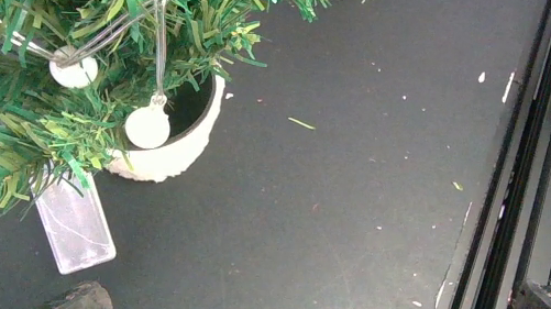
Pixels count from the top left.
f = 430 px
Is less or more of the ornament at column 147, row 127 found on the photo's right half than on its left half?
Options: less | more
=> less
Would the NumPy slice img[:, :img.shape[1] // 2] include the ornament?
Options: yes | no
=> yes
